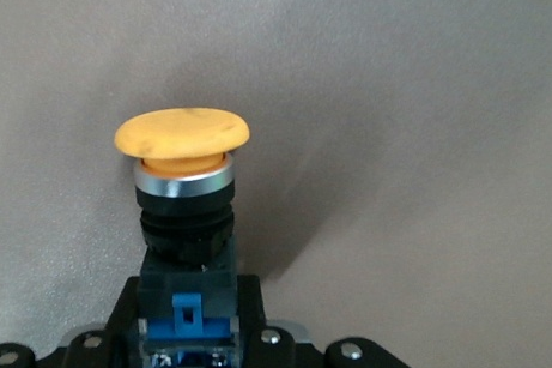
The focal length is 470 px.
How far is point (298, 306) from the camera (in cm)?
17.5
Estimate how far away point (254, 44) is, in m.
0.160
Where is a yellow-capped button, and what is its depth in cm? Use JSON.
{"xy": [181, 140], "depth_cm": 12.2}
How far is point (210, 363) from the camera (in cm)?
13.0
